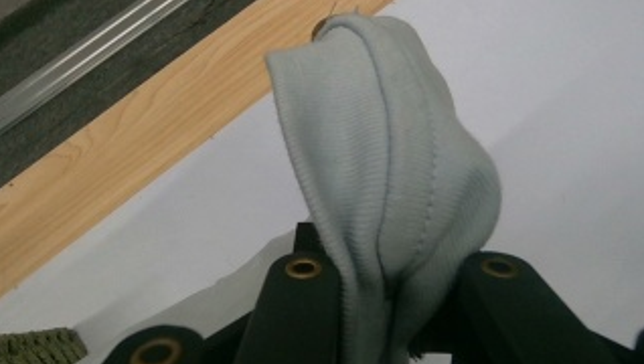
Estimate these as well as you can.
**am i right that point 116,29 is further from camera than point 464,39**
Yes.

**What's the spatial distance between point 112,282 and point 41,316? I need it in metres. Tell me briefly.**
Estimated: 0.062m.

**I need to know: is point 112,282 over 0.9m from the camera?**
No.

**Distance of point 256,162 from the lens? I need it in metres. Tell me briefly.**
0.366m, roughly.

